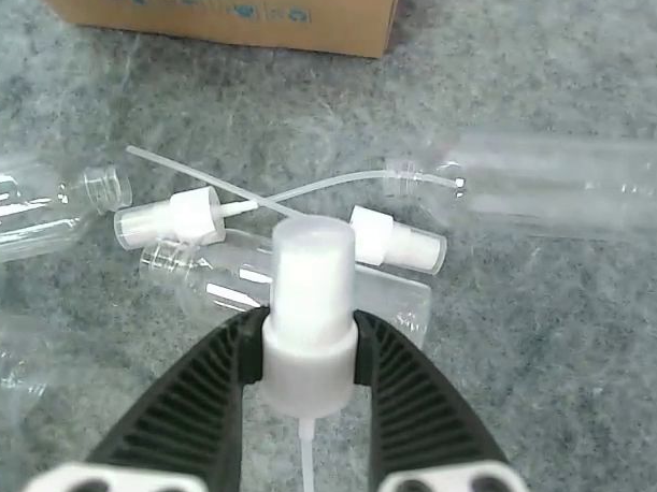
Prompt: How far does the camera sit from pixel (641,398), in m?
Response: 0.198m.

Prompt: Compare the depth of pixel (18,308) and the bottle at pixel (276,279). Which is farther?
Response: Pixel (18,308).

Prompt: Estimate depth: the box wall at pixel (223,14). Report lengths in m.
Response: 0.208m.

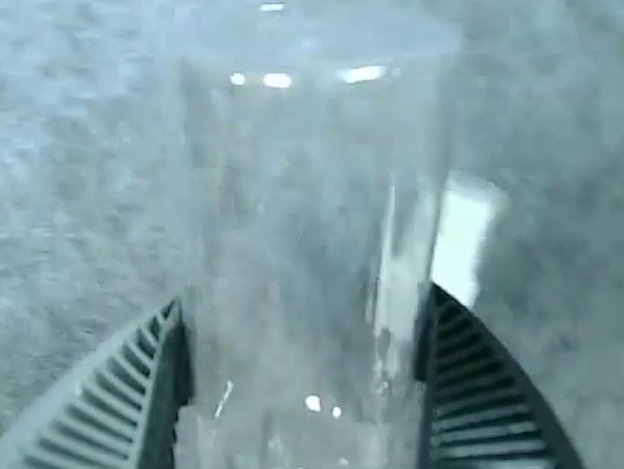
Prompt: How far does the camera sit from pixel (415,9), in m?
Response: 0.140m.

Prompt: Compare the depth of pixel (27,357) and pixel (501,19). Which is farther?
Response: Pixel (27,357).

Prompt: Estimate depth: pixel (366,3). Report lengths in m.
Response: 0.139m.

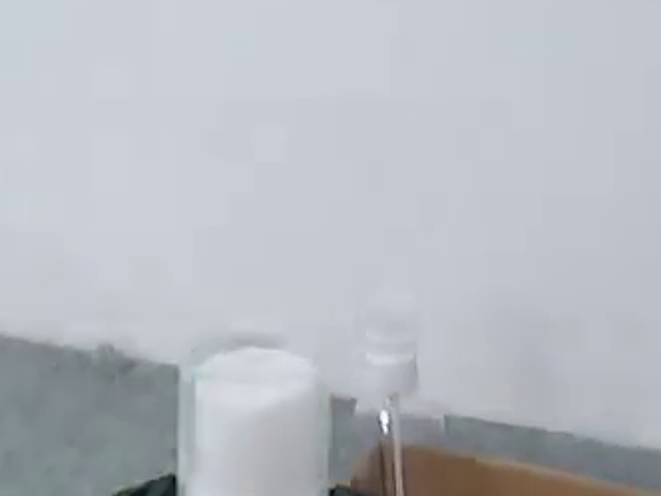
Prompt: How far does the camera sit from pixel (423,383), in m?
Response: 0.630m.

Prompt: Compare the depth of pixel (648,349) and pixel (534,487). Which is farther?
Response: Pixel (648,349).

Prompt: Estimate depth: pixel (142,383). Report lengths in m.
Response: 0.669m.

